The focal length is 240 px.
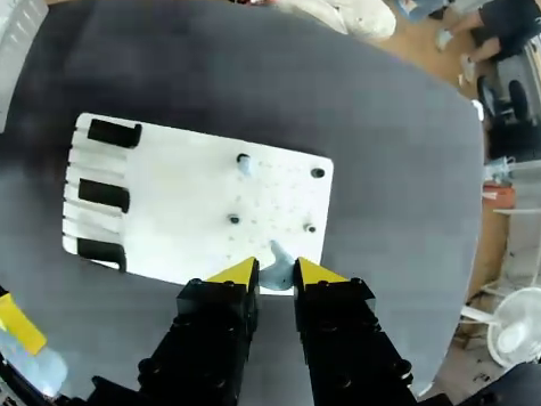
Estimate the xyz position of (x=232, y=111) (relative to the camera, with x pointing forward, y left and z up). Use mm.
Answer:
(241, 41, 96)

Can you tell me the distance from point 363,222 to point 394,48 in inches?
58.29

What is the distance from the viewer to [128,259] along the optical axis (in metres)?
0.22

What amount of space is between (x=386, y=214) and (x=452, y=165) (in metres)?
0.17

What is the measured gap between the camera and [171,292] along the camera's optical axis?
0.24m

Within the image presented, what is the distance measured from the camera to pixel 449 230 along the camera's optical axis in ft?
1.06

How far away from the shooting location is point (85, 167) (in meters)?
0.20

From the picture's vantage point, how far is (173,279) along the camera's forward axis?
0.759 ft

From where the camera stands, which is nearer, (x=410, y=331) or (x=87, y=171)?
(x=87, y=171)

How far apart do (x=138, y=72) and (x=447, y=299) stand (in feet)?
1.94

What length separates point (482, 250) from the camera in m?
1.43

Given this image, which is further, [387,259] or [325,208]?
[387,259]

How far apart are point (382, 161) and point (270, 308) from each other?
0.23m

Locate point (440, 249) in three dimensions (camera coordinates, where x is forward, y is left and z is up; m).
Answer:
(0.317, -0.272, -0.084)

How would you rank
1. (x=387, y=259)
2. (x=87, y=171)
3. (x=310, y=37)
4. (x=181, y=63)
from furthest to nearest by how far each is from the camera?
(x=387, y=259) > (x=310, y=37) > (x=181, y=63) > (x=87, y=171)

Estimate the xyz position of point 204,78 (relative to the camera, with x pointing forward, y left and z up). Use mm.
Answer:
(232, 75, 134)

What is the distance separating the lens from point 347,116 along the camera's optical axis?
26.9 centimetres

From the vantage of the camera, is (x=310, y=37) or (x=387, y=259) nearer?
(x=310, y=37)

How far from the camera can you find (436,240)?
1.031 ft

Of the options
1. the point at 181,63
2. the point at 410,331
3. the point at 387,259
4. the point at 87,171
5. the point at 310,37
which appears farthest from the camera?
the point at 410,331

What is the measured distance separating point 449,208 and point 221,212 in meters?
0.35

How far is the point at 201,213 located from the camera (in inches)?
9.19

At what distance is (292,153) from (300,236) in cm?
8.9
